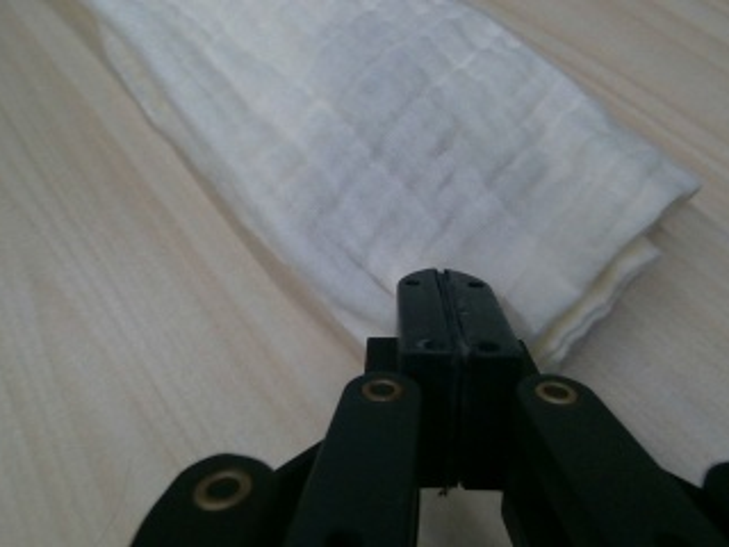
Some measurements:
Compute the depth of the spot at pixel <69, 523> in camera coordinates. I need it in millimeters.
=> 114 mm
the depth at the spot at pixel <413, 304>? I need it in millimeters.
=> 86 mm
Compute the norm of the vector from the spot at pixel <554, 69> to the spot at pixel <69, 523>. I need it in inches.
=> 6.1 in
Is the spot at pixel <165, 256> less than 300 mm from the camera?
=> yes
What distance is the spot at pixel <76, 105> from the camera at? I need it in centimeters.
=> 16.4 cm
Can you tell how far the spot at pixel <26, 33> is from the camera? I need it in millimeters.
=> 183 mm
